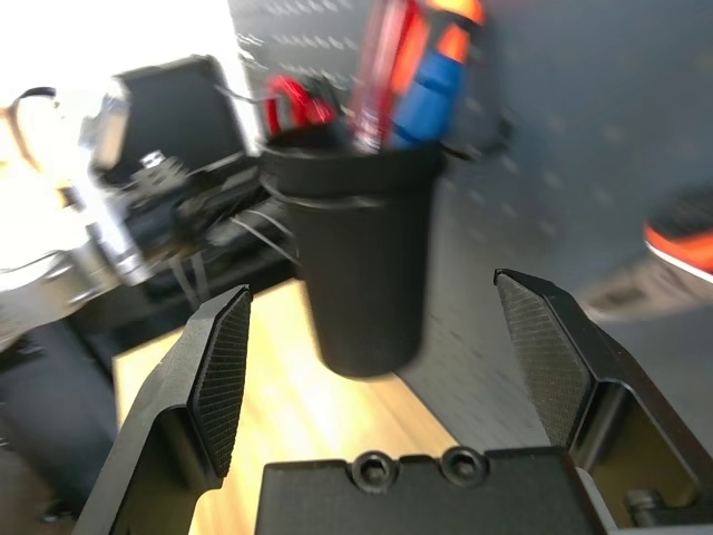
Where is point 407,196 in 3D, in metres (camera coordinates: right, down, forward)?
(0.026, -0.032, 0.197)

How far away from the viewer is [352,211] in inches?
7.70

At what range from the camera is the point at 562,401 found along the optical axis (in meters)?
0.09

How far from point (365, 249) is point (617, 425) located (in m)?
0.14

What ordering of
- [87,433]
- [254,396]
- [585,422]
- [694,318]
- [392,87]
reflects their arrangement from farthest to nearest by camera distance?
[87,433] > [254,396] > [392,87] > [694,318] > [585,422]

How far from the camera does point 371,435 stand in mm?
416

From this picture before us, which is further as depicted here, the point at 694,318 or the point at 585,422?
the point at 694,318

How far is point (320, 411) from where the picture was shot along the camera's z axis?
44.3 centimetres

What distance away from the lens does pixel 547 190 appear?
0.20 m

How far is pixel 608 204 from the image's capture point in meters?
0.18

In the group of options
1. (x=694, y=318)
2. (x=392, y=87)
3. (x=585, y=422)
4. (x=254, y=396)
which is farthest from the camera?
(x=254, y=396)

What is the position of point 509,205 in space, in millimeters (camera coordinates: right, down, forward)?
(83, -32, 227)

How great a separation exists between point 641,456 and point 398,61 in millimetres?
188

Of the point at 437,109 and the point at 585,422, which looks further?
the point at 437,109

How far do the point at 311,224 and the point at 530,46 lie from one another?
0.12m

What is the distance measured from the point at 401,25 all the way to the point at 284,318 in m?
0.42

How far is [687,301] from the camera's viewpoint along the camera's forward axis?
6.44 inches

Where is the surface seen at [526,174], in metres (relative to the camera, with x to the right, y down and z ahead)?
(0.085, -0.045, 0.210)

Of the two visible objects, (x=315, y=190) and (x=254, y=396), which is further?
(x=254, y=396)

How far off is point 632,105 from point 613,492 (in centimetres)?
13.5

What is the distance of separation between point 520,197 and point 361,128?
0.288 feet

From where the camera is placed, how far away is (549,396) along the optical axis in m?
0.10

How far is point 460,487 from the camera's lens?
0.06 meters
